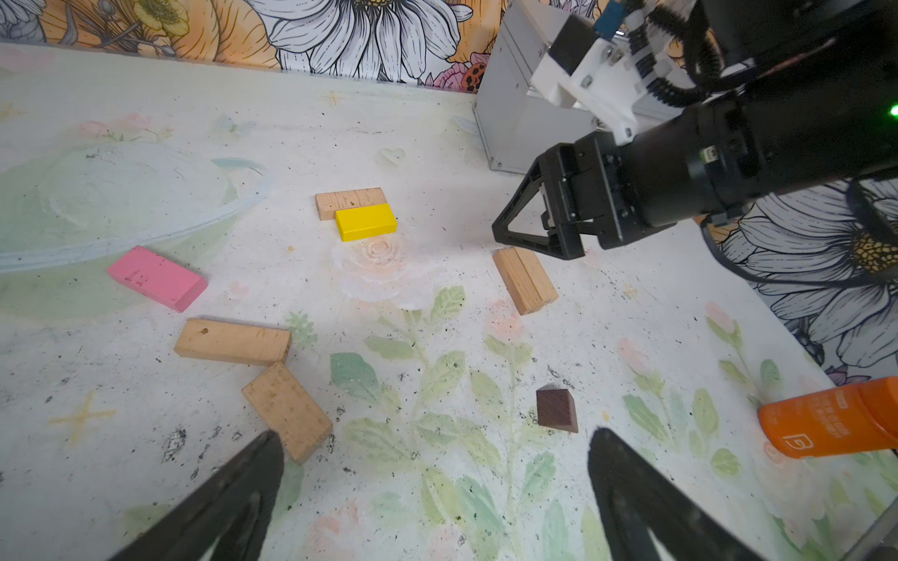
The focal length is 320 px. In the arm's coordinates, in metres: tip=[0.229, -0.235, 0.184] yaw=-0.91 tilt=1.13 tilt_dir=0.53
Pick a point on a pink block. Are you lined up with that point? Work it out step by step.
Pink block: at (145, 271)
Where the gripper would land if lowered vertically: (370, 496)
Offset right in the picture ~ -0.197 m
Offset up in the picture ~ 0.139 m
Picture right, in the arm's axes = (cos(yaw), sin(yaw)) = (cos(-0.91), sin(-0.91)) = (0.614, -0.790)
Picture up, in the arm's axes = (-sin(yaw), cos(yaw)) = (0.790, 0.614)
Move = offset right * picture right + offset up * picture up = -0.197 * (0.614, -0.790) + 0.139 * (0.790, 0.614) = (-0.011, 0.241) m
New position = tip + move = (0.229, -0.235) + (-0.011, 0.241) = (0.218, 0.006) m
Length of the move = sqrt((-0.011)**2 + 0.241**2) = 0.241 m
Lined up (within 0.02 m)? 0.241 >= 0.02, so no
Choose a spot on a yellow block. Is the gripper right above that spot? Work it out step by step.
Yellow block: at (366, 220)
Where the gripper would land if lowered vertically: (370, 496)
Offset right in the picture ~ -0.034 m
Offset up in the picture ~ 0.230 m
Picture right, in the arm's axes = (cos(yaw), sin(yaw)) = (cos(-0.91), sin(-0.91)) = (0.614, -0.790)
Picture up, in the arm's axes = (-sin(yaw), cos(yaw)) = (0.790, 0.614)
Move = offset right * picture right + offset up * picture up = -0.034 * (0.614, -0.790) + 0.230 * (0.790, 0.614) = (0.161, 0.168) m
New position = tip + move = (0.229, -0.235) + (0.161, 0.168) = (0.390, -0.067) m
Length of the move = sqrt(0.161**2 + 0.168**2) = 0.233 m
Lined up (within 0.02 m)? 0.233 >= 0.02, so no
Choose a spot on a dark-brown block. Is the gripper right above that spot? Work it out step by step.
Dark-brown block: at (556, 412)
Where the gripper would land if lowered vertically: (370, 496)
Offset right in the picture ~ 0.157 m
Offset up in the picture ~ 0.059 m
Picture right, in the arm's axes = (cos(yaw), sin(yaw)) = (cos(-0.91), sin(-0.91)) = (0.614, -0.790)
Picture up, in the arm's axes = (-sin(yaw), cos(yaw)) = (0.790, 0.614)
Move = offset right * picture right + offset up * picture up = 0.157 * (0.614, -0.790) + 0.059 * (0.790, 0.614) = (0.143, -0.088) m
New position = tip + move = (0.229, -0.235) + (0.143, -0.088) = (0.372, -0.323) m
Length of the move = sqrt(0.143**2 + (-0.088)**2) = 0.168 m
Lined up (within 0.02 m)? 0.168 >= 0.02, so no
